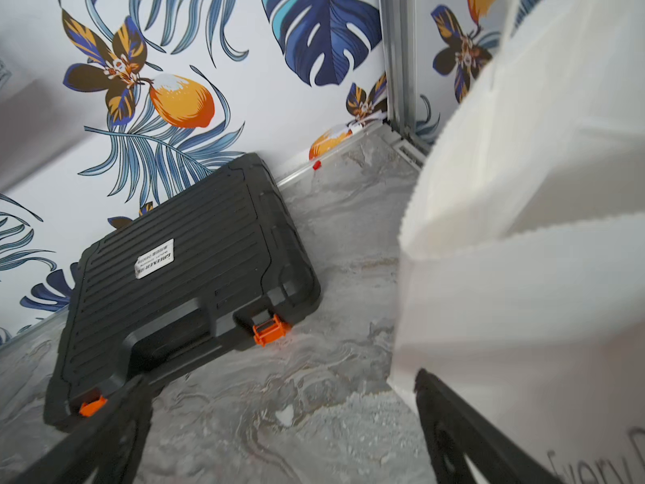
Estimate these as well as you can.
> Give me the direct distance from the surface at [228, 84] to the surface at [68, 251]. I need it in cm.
About 42.1 centimeters, straight-line.
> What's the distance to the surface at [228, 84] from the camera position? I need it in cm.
About 42.1 centimeters from the camera.
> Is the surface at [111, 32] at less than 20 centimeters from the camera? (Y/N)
N.
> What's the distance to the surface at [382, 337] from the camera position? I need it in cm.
About 31.6 centimeters from the camera.
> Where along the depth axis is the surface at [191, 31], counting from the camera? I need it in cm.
Approximately 35.5 centimeters.
